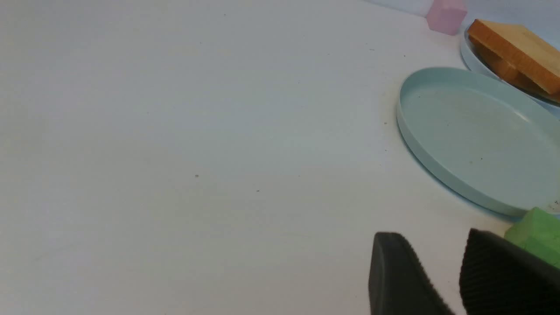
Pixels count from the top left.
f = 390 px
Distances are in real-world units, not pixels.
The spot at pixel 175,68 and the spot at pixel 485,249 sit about 0.297 m from each other.
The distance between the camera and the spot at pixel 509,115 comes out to 0.408 m.
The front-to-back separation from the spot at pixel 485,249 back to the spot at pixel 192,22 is 0.293 m.
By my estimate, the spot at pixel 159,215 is 0.240 m from the camera.
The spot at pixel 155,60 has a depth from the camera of 0.342 m.
